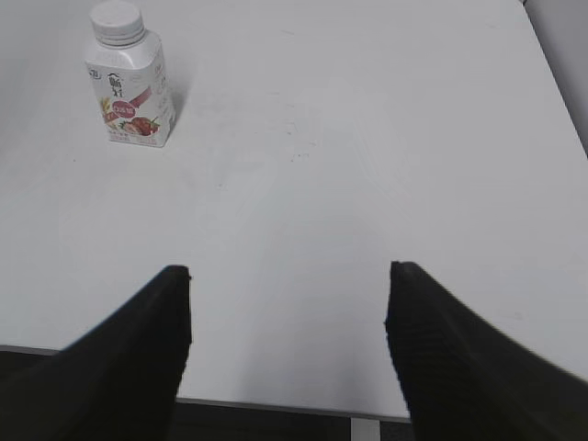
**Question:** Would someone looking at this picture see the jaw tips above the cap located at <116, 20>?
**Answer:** no

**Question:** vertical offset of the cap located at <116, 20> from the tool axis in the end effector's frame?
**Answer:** up by 5.6cm

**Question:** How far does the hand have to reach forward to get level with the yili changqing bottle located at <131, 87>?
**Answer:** ~30.0cm

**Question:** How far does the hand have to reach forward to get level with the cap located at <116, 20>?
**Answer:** ~29.1cm

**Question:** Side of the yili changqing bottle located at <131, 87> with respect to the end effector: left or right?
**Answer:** left

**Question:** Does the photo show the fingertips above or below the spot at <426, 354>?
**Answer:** above

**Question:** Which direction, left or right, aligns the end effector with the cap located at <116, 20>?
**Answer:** left

